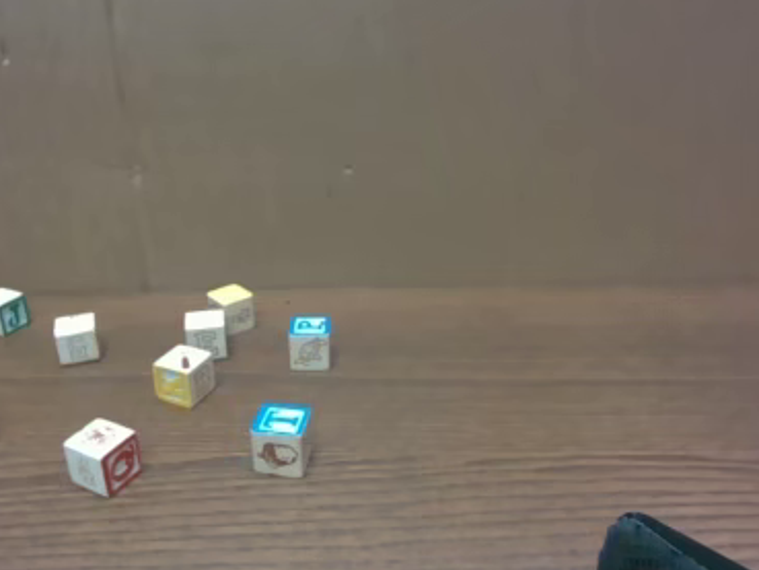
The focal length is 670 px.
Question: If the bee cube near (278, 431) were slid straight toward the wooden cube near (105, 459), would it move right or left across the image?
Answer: left

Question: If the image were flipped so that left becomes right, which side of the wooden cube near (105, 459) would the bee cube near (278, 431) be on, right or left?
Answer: left

